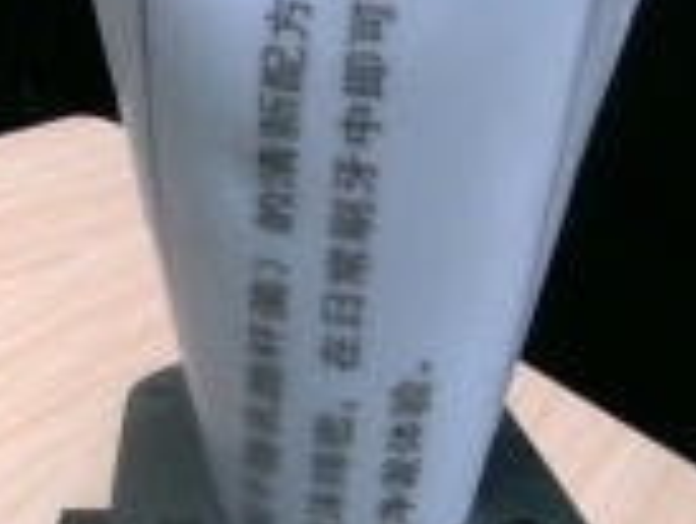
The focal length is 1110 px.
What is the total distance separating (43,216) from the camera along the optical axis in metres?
0.59

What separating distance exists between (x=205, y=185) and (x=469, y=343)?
2.0 centimetres

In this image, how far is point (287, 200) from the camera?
6.7cm

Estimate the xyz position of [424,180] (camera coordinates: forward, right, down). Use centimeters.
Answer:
(6.6, 0.4, -0.5)

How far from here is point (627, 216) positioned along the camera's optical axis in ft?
3.87

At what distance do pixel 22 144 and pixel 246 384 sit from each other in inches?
24.35

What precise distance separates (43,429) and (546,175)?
1.342ft

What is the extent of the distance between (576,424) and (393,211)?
54.8cm

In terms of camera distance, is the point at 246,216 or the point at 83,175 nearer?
the point at 246,216

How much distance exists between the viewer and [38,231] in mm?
581

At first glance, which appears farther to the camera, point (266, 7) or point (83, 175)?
point (83, 175)

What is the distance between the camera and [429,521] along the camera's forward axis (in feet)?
0.26

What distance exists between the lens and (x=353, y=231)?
0.221 ft

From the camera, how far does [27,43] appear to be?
1.50m

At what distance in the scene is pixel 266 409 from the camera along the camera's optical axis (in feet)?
0.24

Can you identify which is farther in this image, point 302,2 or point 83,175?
point 83,175

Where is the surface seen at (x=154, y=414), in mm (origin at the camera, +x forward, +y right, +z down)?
(94, -17, 13)

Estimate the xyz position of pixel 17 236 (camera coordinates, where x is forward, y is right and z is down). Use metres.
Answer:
(0.568, -0.174, -0.014)

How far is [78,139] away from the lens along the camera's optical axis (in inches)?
26.95

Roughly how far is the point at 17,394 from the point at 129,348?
69 mm

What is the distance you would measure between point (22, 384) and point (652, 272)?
843mm
